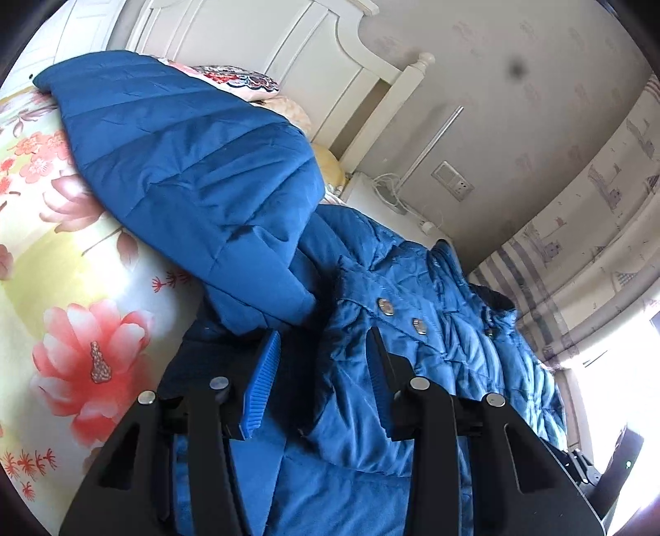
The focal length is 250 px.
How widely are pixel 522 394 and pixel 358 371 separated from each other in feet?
0.82

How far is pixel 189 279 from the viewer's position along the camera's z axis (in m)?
0.14

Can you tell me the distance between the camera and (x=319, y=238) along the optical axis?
8.85 inches

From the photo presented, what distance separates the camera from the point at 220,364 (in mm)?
108

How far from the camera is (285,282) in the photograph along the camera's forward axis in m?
0.13

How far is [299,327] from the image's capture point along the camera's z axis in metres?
0.14

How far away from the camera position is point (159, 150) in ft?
0.37

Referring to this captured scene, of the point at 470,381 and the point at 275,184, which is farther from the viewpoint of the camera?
the point at 470,381

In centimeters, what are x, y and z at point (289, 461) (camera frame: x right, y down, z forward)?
(-2.0, 8.9, 9.5)

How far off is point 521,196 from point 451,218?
35.9cm

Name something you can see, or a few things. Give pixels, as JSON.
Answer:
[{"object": "white headboard", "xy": [289, 54]}, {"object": "floral sheet", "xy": [83, 330]}]

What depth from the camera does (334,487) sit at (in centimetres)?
9.4

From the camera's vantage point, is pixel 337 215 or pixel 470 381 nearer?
pixel 470 381

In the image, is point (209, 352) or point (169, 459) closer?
point (169, 459)

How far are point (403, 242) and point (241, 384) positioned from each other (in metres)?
0.29

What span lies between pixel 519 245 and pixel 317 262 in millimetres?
885

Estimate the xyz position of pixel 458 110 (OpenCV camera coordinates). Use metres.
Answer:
(0.455, -0.589, 0.703)

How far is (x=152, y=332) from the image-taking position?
109mm
